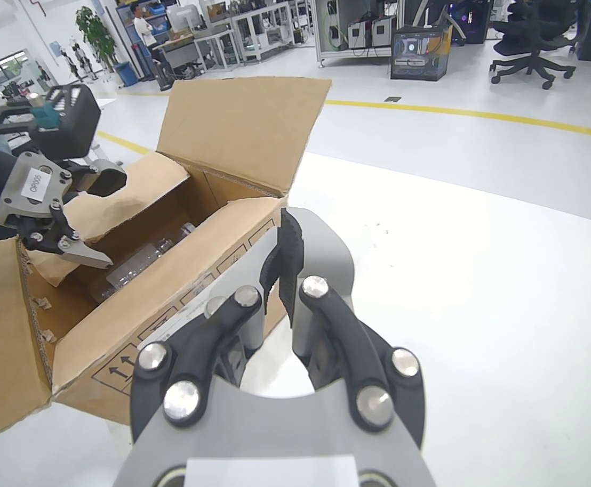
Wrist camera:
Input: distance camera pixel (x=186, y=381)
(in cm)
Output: Approx. 5.8 cm.
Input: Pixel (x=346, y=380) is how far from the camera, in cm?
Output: Approx. 6.4 cm.
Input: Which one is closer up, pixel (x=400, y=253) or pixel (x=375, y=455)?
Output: Pixel (x=375, y=455).
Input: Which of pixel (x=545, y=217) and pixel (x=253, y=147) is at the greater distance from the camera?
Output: Pixel (x=545, y=217).
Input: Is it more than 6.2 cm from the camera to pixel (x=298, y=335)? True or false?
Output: True.
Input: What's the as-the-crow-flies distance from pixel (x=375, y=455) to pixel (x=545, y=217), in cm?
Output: Approx. 45.5 cm.
